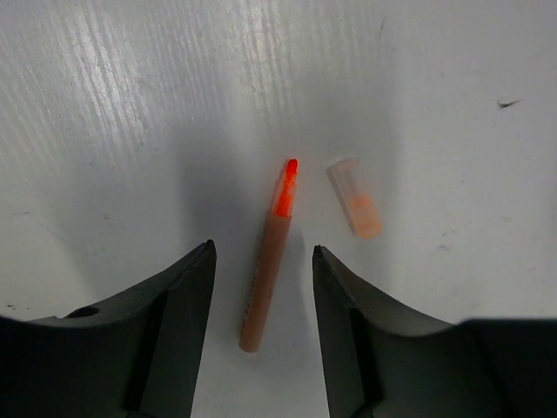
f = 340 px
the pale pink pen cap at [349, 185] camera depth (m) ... 0.164
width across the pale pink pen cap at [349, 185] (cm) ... 1.5
